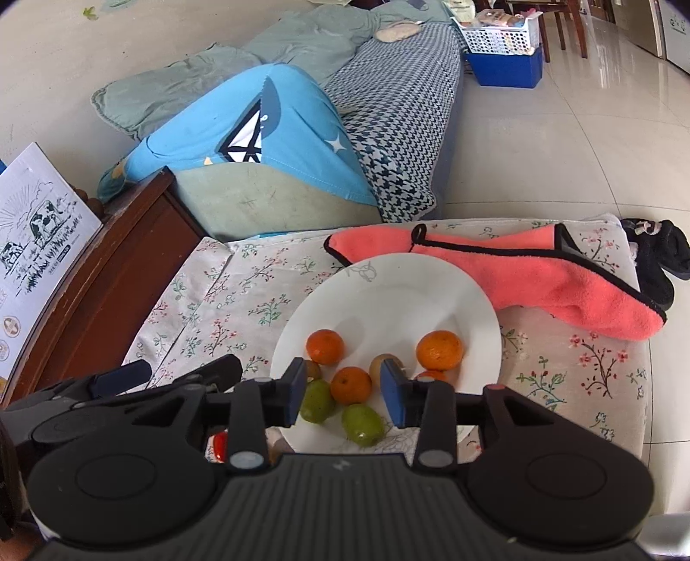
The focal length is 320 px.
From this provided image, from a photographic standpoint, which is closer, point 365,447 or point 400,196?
point 365,447

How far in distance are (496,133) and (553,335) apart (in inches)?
42.07

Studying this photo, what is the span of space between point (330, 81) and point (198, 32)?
21.36 inches

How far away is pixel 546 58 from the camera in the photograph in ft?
4.085

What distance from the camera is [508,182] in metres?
0.801

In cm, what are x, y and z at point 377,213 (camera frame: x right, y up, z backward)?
(5.4, 10.8, -44.3)

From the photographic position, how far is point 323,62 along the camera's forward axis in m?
0.943

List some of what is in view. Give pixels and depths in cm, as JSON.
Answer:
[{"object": "orange", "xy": [350, 385], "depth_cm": 23.2}, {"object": "red-pink towel", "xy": [551, 276], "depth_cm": 20.3}, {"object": "white plate", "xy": [388, 289], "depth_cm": 29.5}, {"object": "floral cloth", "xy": [233, 294], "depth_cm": 43.3}]

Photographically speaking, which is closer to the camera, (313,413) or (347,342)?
(313,413)

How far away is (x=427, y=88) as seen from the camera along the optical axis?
715 mm

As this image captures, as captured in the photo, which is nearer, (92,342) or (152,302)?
(92,342)

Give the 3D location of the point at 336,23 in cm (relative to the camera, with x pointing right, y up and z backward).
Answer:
(-1.8, 123.1, -110.1)

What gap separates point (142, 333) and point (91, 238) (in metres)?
0.177

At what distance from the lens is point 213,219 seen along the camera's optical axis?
0.516 metres

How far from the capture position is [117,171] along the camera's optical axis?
509 millimetres

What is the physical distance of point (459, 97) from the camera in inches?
42.09

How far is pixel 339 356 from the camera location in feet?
0.882

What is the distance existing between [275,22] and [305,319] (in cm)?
145.3
